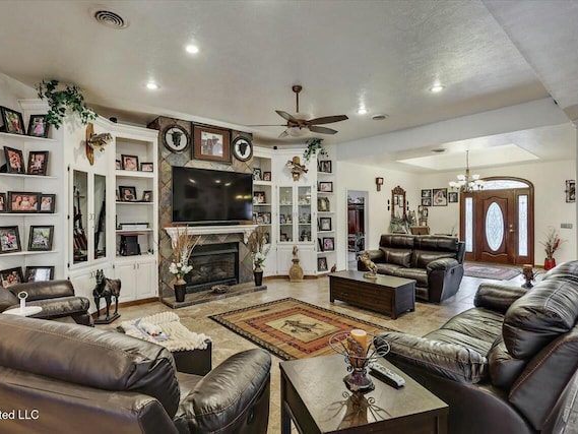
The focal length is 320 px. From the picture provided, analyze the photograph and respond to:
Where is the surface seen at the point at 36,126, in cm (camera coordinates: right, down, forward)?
(-296, -106, 357)

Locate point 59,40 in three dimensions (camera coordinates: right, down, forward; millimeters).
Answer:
(-2093, -1609, 2792)

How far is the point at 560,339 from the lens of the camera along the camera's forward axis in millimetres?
1432

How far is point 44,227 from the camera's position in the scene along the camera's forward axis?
3.65 m

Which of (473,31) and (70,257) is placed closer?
(473,31)

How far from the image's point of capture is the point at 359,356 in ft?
4.73

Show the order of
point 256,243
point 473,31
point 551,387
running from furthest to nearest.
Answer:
point 256,243
point 473,31
point 551,387

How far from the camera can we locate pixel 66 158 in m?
3.70

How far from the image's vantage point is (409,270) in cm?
520

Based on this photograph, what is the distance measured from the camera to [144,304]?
484 centimetres

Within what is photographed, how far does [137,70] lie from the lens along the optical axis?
3.43 meters

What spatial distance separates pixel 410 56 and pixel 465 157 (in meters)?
6.43

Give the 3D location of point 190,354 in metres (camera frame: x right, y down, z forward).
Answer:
(-0.69, 0.95, 2.17)

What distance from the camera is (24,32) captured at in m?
2.64

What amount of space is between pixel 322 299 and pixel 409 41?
3671 mm

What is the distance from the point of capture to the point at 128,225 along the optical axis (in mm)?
4867

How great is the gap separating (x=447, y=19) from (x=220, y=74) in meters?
2.27

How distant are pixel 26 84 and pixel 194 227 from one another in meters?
2.84

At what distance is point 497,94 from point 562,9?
104 inches

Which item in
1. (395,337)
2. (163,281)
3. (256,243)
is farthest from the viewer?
(256,243)

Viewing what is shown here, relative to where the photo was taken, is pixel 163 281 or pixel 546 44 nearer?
pixel 546 44

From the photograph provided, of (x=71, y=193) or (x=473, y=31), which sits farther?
(x=71, y=193)

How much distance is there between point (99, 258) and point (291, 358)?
10.1 feet
